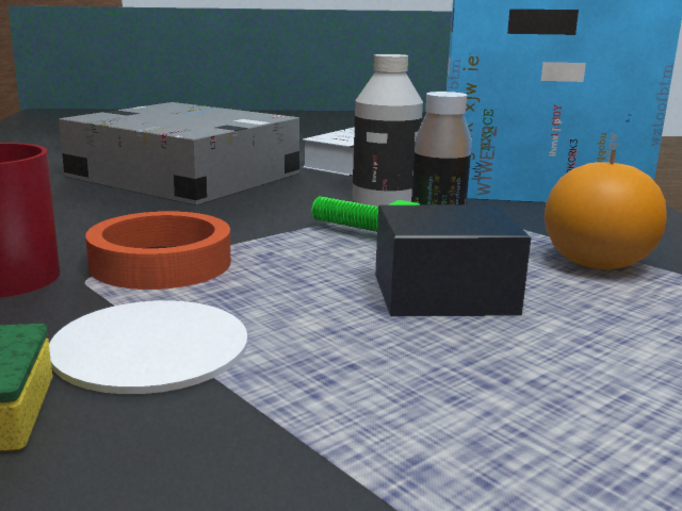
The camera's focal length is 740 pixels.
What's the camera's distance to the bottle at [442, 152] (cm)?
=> The distance between the lens and the bottle at [442, 152] is 54.9 cm.
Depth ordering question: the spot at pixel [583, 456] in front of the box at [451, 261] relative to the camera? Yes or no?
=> Yes.
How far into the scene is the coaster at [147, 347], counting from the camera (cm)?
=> The z-distance from the camera to the coaster at [147, 347] is 37.7 cm.
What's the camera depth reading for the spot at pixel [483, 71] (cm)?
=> From where the picture was taken, the spot at pixel [483, 71] is about 65.8 cm away.
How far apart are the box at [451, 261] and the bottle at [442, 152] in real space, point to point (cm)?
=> In the real scene, the box at [451, 261] and the bottle at [442, 152] are separated by 14.9 cm, point to point.
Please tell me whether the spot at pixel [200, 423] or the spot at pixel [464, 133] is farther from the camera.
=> Of the spot at pixel [200, 423] and the spot at pixel [464, 133], the one with the larger depth is the spot at pixel [464, 133].
